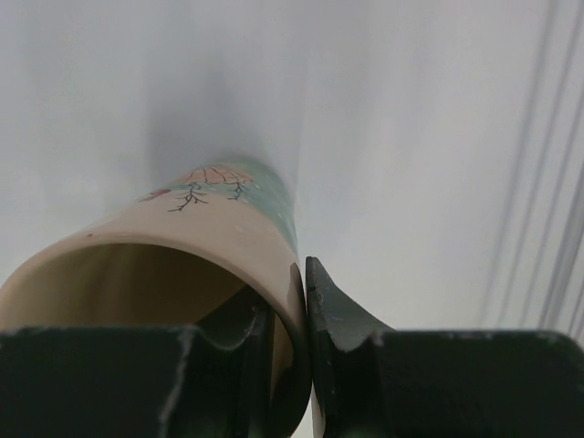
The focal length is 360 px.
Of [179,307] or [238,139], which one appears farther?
[238,139]

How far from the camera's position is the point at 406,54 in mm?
199

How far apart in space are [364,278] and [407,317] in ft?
0.144

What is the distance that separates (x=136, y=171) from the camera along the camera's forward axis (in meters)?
0.220

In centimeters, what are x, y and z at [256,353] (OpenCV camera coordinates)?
(-0.7, 2.5, 6.9)

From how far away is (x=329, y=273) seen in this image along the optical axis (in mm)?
241

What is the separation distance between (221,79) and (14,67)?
11.9 centimetres

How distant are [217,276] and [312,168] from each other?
0.089 metres

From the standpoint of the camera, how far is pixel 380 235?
0.761ft

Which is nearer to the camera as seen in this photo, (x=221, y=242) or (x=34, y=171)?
(x=221, y=242)

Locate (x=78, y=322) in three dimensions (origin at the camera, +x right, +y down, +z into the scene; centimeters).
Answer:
(-7.6, 3.5, 12.3)

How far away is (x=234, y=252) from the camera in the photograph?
3.82 inches

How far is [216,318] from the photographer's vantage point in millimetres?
84

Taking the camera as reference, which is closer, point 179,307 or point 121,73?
point 179,307

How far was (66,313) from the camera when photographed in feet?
0.386

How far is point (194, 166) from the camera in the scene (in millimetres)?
219

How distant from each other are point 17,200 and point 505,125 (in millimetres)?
307

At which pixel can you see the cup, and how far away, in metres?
(182,237), 0.090 metres
